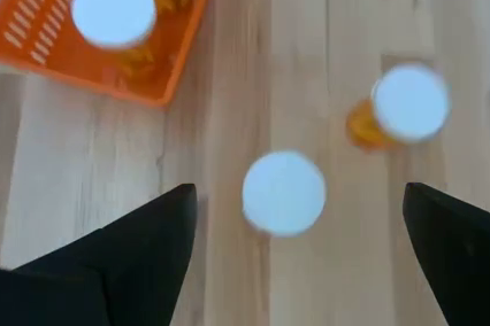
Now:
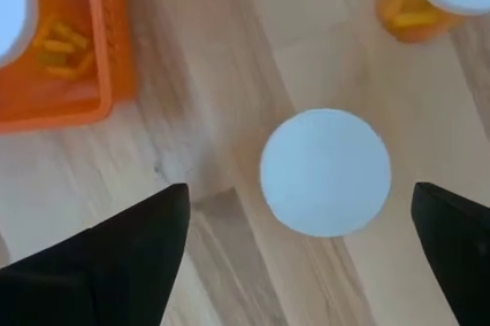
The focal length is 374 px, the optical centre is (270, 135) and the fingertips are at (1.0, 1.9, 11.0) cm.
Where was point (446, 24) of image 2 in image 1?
[385, 145]
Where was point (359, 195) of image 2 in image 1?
[302, 210]
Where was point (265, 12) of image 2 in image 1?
[276, 90]
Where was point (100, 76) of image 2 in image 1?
[170, 81]
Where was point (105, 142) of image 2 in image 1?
[129, 128]
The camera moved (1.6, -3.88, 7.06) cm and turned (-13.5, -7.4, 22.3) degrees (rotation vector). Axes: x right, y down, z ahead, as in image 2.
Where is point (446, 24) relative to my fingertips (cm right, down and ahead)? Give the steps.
In image 1: (385, 145)
Lens distortion: small
Corrected for the turn = (385, 145) rotated by (13.5, 7.4, -22.3) degrees = (422, -3)
Disparity in y = -3 - 24 = -27 px
Pixels from centre = -3 - 135 = -138 px
Depth = (focal length * move down - pixels from centre * move ahead) / disparity = (374 * (-3.88) - (-138) * 7.06) / (-27) = (-1451.12 - (-974.28)) / (-27) = -476.84 / (-27) = 17.7 cm
Right of the camera = (x - centre x) * depth / focal length = (446 - 270) * 17.7 / 374 = 8.3 cm
Down from the camera = (y - centre y) * depth / focal length = (24 - 135) * 17.7 / 374 = -5.3 cm
From the fingertips = (right, down, depth) - fingertips = (8.3, -5.3, 17.7) - (1.0, 1.9, 11.0) = (7.3, -7.2, 6.7) cm
Would the fingertips close on that exact spot? no
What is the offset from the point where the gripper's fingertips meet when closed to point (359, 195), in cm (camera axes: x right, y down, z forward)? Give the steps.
In image 1: (302, 210)
Lens distortion: small
Corrected for the turn = (302, 210) rotated by (13.5, 7.4, -22.3) degrees = (359, 96)
Disparity in y = 96 - 195 = -99 px
Pixels from centre = 96 - 135 = -39 px
Depth = (focal length * move down - pixels from centre * move ahead) / disparity = (374 * (-3.88) - (-39) * 7.06) / (-99) = (-1451.12 - (-275.34)) / (-99) = -1175.78 / (-99) = 11.9 cm
Right of the camera = (x - centre x) * depth / focal length = (359 - 270) * 11.9 / 374 = 2.8 cm
Down from the camera = (y - centre y) * depth / focal length = (195 - 135) * 11.9 / 374 = 1.9 cm
From the fingertips = (right, down, depth) - fingertips = (2.8, 1.9, 11.9) - (1.0, 1.9, 11.0) = (1.8, 0.0, 0.9) cm
Would the fingertips close on that exact spot? maybe
